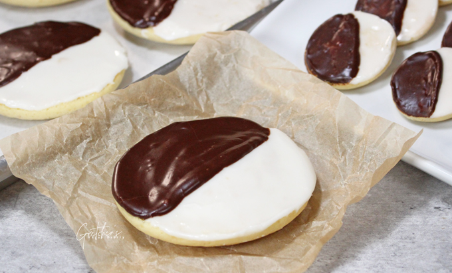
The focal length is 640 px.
<question>Give me the difference in range between the black and white cookie at pixel (350, 50) and the round cookie on parchment at pixel (213, 182), the first being farther.
A. 1.7 inches
B. 2.9 inches
C. 1.1 inches</question>
<answer>B</answer>
<question>Pixel (177, 10) and pixel (172, 137): which one is nearer to the camera?
A. pixel (177, 10)
B. pixel (172, 137)</question>
<answer>B</answer>
<question>So is pixel (74, 77) further from the camera than 34 inches, would you say?
A. No
B. Yes</question>
<answer>A</answer>
<question>Range to pixel (28, 83)?
A. 15.3 inches
B. 7.1 inches
C. 3.3 inches
D. 32.7 inches</question>
<answer>A</answer>
